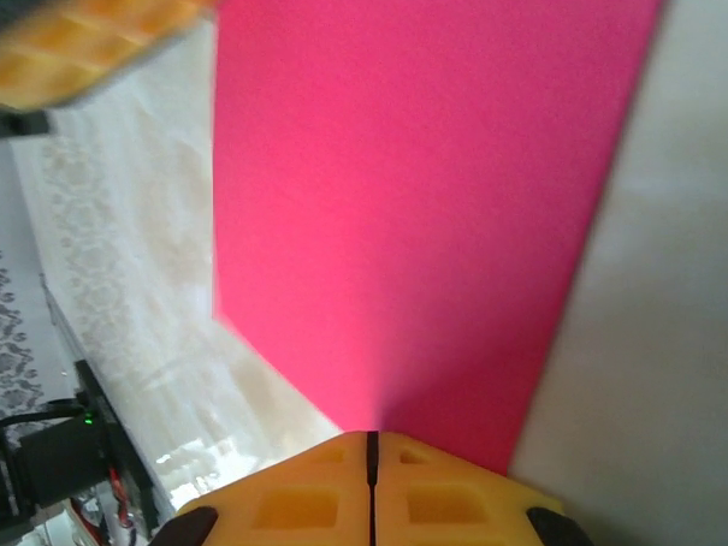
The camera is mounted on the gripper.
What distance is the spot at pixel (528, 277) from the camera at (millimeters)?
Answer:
approximately 62 mm
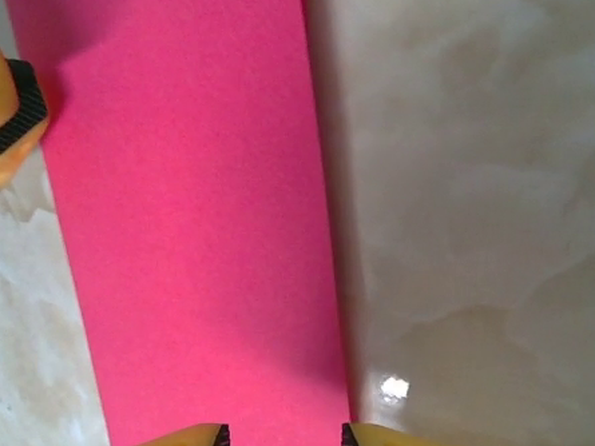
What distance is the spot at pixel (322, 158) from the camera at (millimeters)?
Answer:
approximately 95 mm
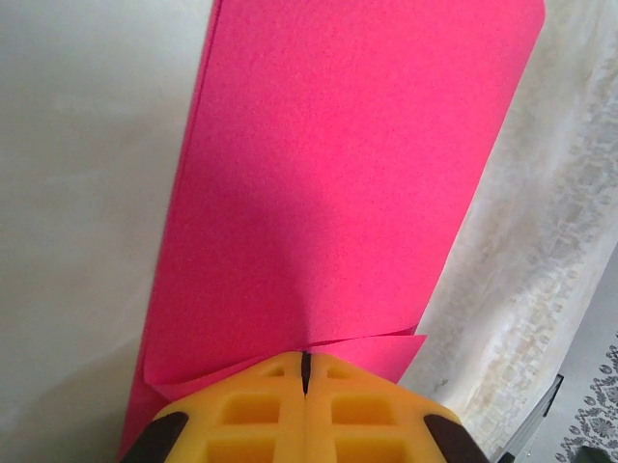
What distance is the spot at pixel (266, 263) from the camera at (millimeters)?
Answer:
approximately 71 mm
